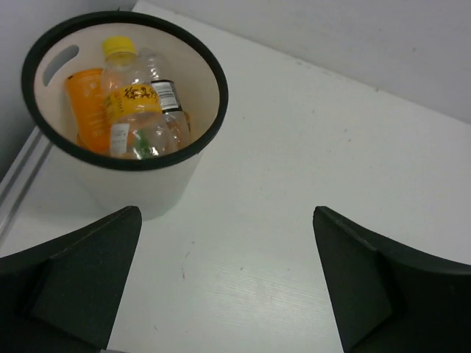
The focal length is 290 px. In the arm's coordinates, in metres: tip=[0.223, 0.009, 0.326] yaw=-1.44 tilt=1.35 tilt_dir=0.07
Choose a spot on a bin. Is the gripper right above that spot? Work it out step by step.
Bin: pixel (151, 184)
Going straight down, the gripper lands at: (173, 283)
Offset right in the image ≈ -0.045 m
Offset up in the image ≈ 0.080 m
Image right, in the arm's axes = (cos(yaw), sin(yaw)) = (cos(-1.44), sin(-1.44)) = (0.130, -0.991)
Image up, in the arm's axes = (-sin(yaw), cos(yaw)) = (0.991, 0.130)
Move = offset right * image right + offset up * image up = -0.045 * (0.130, -0.991) + 0.080 * (0.991, 0.130) = (0.073, 0.055) m
Goal = tip + move = (0.223, 0.009) + (0.073, 0.055) = (0.296, 0.064) m
Distance to move = sqrt(0.073^2 + 0.055^2) = 0.091 m
Lined up (within 0.02 m)? 0.091 >= 0.02, so no
